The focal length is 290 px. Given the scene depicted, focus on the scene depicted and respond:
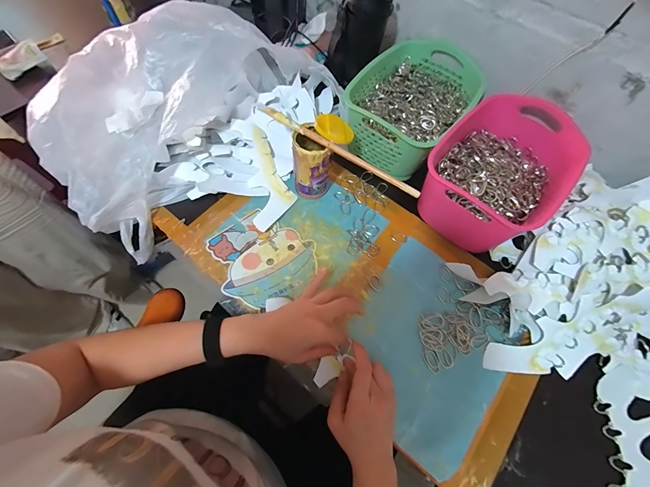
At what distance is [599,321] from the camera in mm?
425

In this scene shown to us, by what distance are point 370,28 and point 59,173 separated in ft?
1.891

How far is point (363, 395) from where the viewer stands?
1.147 ft

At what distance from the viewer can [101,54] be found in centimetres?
51.6

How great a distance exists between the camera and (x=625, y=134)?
0.492 meters

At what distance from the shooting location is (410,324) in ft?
1.486

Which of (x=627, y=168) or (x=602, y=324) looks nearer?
(x=602, y=324)

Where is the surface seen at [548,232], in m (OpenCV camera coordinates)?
(0.339, -0.016, 0.446)

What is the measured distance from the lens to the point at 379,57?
0.553 meters

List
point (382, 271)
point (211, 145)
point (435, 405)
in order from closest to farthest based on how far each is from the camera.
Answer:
1. point (435, 405)
2. point (382, 271)
3. point (211, 145)

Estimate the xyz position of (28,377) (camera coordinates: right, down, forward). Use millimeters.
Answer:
(-264, 119, 261)

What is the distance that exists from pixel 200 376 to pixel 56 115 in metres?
0.566

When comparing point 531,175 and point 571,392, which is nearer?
point 571,392

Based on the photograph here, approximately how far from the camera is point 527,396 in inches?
16.72

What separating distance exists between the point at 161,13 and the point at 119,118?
191 millimetres

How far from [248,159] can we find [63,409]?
1.414 feet

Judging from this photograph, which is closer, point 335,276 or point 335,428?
point 335,428

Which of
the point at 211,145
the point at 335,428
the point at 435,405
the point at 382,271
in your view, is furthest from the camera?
the point at 211,145

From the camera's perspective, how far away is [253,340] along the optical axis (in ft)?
1.196

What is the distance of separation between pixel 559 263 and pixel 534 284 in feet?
0.164

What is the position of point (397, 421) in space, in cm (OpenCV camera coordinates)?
(9.8, 24.1, 39.7)

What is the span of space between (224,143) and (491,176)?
1.568 feet

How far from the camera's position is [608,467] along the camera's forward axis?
39.2 cm
